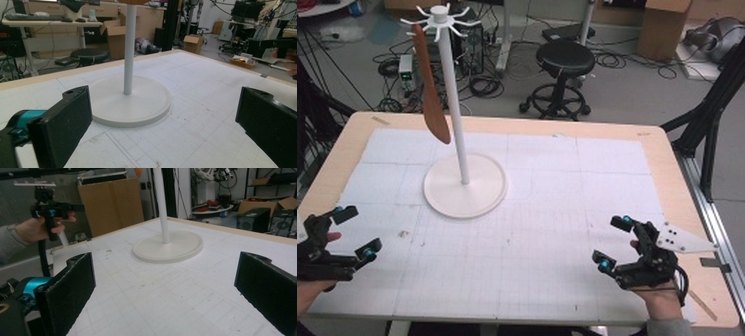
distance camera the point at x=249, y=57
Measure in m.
2.993 m.
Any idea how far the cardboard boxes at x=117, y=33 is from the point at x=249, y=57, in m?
2.586 m.
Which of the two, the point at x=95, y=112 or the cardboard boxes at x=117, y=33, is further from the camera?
The cardboard boxes at x=117, y=33.
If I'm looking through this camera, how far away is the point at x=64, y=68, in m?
2.045 m.
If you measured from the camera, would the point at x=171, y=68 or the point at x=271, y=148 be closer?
The point at x=271, y=148.
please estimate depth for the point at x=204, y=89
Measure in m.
0.442 m.
